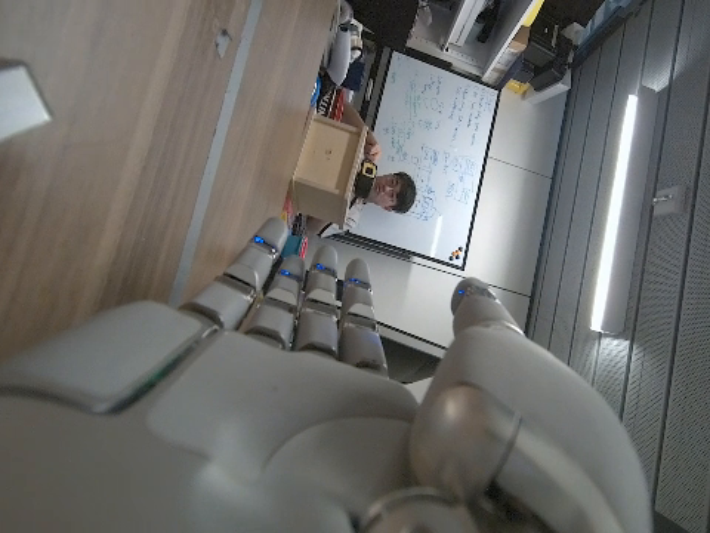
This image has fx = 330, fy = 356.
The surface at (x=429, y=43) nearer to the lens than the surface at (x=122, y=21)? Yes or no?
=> No
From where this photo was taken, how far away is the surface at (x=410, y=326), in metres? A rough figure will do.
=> Roughly 2.2 m
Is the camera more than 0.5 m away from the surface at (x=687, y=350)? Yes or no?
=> Yes
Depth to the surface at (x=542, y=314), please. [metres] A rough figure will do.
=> Roughly 2.1 m
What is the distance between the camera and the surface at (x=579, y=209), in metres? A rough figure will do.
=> Roughly 2.0 m
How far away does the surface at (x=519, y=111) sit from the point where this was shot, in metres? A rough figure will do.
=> Roughly 2.4 m
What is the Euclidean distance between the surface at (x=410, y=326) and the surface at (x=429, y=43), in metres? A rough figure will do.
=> Roughly 1.8 m
